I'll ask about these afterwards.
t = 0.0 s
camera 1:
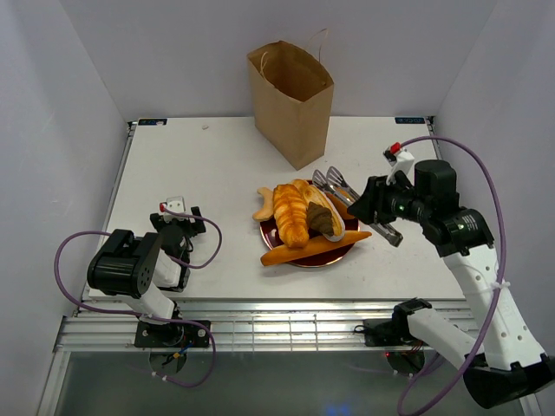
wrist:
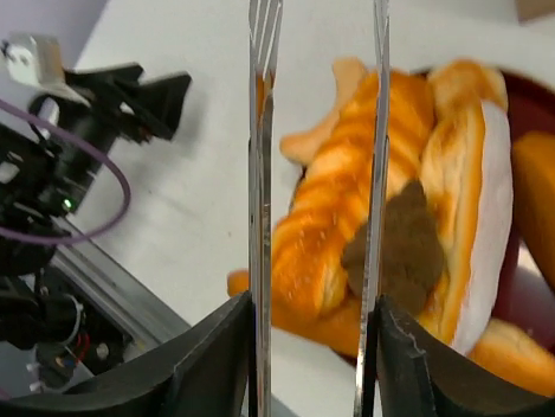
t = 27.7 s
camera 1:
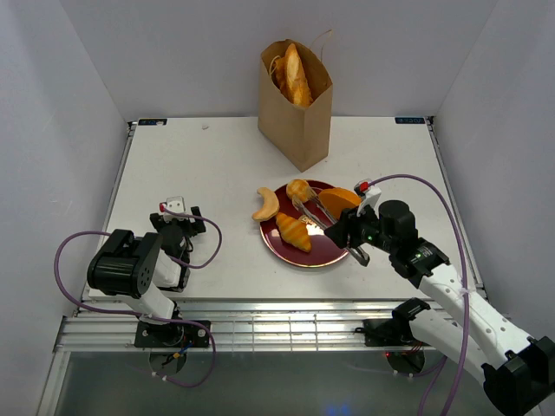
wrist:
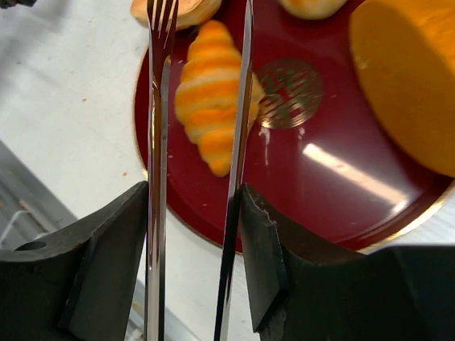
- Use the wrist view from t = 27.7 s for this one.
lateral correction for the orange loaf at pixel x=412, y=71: right
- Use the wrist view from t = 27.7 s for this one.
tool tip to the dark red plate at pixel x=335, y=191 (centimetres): 16
